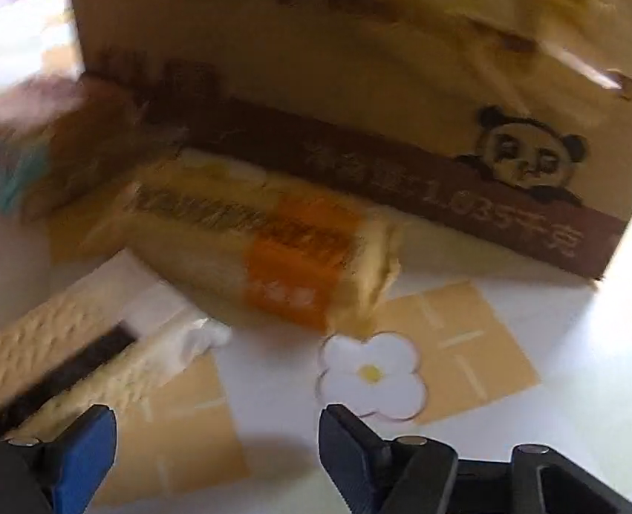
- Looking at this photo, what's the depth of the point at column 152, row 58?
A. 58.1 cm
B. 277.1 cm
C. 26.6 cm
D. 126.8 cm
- C.
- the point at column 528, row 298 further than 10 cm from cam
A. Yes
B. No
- A.
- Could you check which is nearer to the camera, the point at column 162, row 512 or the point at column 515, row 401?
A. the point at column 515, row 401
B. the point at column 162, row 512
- B.
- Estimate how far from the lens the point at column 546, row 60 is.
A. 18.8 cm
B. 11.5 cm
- A.
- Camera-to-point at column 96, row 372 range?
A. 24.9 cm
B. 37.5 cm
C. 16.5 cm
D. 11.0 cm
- C.
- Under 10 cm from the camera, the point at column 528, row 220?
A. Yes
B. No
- B.
